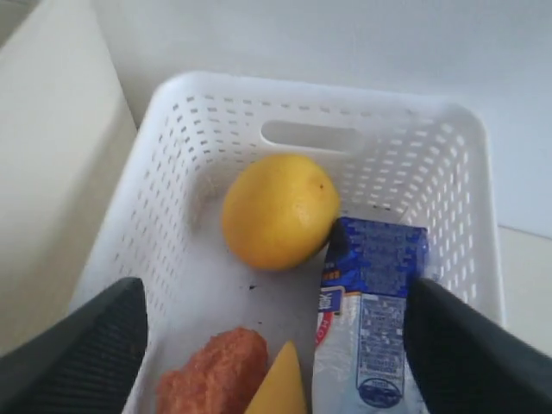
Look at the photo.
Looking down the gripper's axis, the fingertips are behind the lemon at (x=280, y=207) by 8.6 centimeters.
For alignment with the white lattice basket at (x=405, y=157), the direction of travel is right.
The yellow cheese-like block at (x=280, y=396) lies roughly 8.1 centimeters from the fingertips.
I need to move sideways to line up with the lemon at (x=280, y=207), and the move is 0.3 centimeters right.
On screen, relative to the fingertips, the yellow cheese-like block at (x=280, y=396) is lower.
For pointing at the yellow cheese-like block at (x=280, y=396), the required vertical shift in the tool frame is down.
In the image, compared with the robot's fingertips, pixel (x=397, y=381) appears lower.
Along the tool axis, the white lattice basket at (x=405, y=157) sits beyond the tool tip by 10.4 centimeters.
